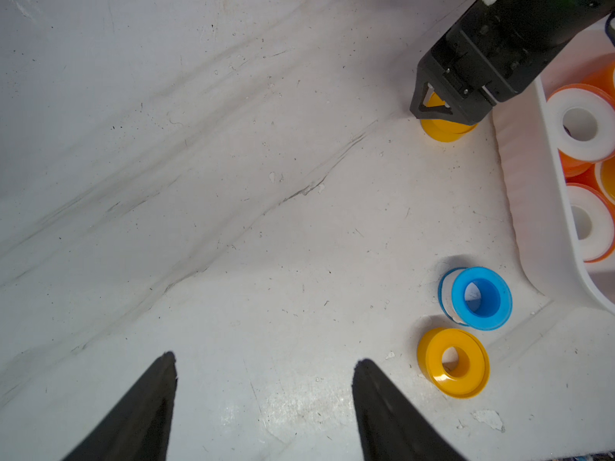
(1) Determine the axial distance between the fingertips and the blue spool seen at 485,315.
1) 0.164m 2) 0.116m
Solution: 2) 0.116m
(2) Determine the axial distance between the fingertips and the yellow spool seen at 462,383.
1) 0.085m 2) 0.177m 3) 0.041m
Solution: 1) 0.085m
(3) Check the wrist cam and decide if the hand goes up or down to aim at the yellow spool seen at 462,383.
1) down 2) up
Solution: 1) down
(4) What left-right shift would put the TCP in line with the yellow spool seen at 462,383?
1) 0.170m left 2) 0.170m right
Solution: 2) 0.170m right
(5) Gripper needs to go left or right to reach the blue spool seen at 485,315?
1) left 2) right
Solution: 2) right
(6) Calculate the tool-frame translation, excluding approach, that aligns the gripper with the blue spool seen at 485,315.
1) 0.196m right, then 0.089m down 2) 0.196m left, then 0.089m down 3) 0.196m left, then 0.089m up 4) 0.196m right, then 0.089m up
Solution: 1) 0.196m right, then 0.089m down
